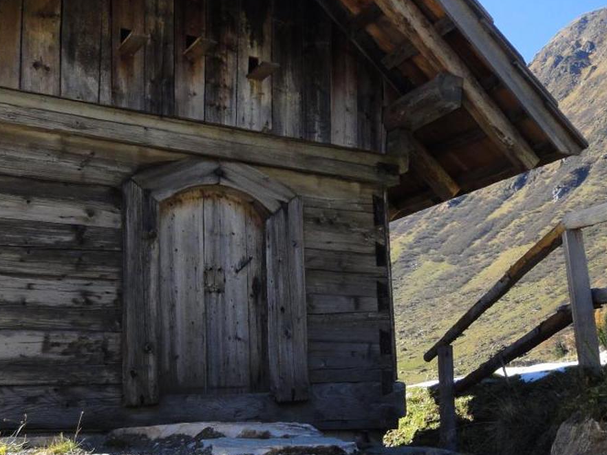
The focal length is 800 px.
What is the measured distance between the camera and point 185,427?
245 inches

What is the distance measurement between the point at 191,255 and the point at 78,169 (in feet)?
4.03

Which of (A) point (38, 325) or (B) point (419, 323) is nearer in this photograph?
(A) point (38, 325)

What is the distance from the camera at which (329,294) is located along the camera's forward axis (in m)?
7.82

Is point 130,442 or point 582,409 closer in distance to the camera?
point 582,409

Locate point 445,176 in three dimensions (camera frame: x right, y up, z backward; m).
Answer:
(1.62, 0.56, -9.15)

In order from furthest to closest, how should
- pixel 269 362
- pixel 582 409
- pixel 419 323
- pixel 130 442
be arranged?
1. pixel 419 323
2. pixel 269 362
3. pixel 130 442
4. pixel 582 409

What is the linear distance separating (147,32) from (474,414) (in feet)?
15.0

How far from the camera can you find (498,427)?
231 inches

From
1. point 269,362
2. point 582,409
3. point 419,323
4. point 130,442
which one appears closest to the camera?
point 582,409

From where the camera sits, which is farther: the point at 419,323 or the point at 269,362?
the point at 419,323

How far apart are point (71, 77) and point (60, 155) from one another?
0.65 meters

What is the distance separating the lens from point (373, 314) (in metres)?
7.95

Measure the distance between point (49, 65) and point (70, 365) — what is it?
248cm

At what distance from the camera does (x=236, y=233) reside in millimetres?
7530

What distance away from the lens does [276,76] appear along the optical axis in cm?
788

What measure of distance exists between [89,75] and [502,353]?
424 centimetres

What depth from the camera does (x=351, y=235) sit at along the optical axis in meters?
8.05

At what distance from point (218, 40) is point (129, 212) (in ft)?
6.24

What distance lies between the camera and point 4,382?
624 cm

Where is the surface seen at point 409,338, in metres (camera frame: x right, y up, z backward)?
(7.26, -7.65, -54.19)

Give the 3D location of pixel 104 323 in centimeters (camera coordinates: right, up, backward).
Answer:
(-167, -81, -669)

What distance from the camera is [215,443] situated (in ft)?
18.2
